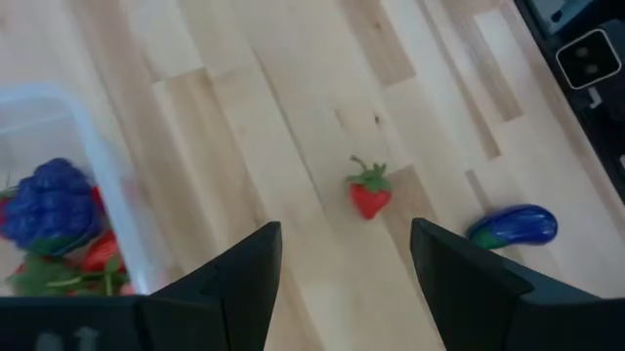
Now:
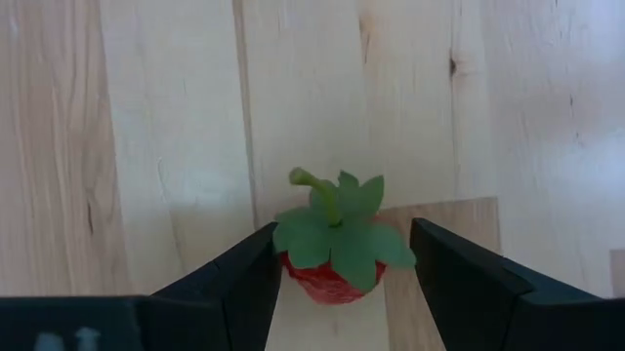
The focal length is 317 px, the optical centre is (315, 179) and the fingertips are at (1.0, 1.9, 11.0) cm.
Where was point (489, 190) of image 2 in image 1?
[409, 161]
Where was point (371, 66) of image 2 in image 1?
[345, 127]
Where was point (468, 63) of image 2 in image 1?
[382, 116]
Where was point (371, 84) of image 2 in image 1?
[348, 134]
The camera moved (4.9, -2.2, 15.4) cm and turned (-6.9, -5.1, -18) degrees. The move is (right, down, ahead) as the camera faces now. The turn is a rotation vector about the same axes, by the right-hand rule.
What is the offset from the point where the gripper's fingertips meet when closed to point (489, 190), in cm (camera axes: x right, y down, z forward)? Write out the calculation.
Same point in image 1: (409, 161)
Lens distortion: small
With the camera's turn undone = (409, 161) rotated by (6.9, 5.1, 18) degrees = (448, 158)
Disparity in x = 448 − 489 = -41 px
Pixels from centre = 448 − 315 = 133 px
Depth = (focal length × move right − pixels from centre × move ahead) / disparity = (317 × 4.9 − 133 × 15.4) / (-41) = (1553.3 − 2048.2) / (-41) = -494.9 / (-41) = 12.1 cm
Right of the camera = (x − centre x) × depth / focal length = (489 − 315) × 12.1 / 317 = 6.6 cm
Down from the camera = (y − centre y) × depth / focal length = (190 − 179) × 12.1 / 317 = 0.4 cm
Offset = (right, down, depth) − fingertips = (6.6, 0.4, 12.1) − (1.0, 1.9, 11.0) = (5.6, -1.5, 1.1) cm
Between the fingers? no
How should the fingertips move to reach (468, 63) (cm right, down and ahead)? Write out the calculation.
Same point in image 1: (382, 116)
Lens distortion: small
With the camera's turn undone = (382, 116) rotated by (6.9, 5.1, 18) degrees = (437, 104)
Disparity in y = 104 − 63 = 41 px
Pixels from centre = 104 − 179 = -75 px
Depth = (focal length × move down − pixels from centre × move ahead) / disparity = (317 × (-2.2) − (-75) × 15.4) / 41 = (-697.4 − (-1155)) / 41 = 457.6 / 41 = 11.2 cm
Right of the camera = (x − centre x) × depth / focal length = (468 − 315) × 11.2 / 317 = 5.4 cm
Down from the camera = (y − centre y) × depth / focal length = (63 − 179) × 11.2 / 317 = -4.1 cm
Offset = (right, down, depth) − fingertips = (5.4, -4.1, 11.2) − (1.0, 1.9, 11.0) = (4.4, -6.0, 0.2) cm
Between the fingers? no
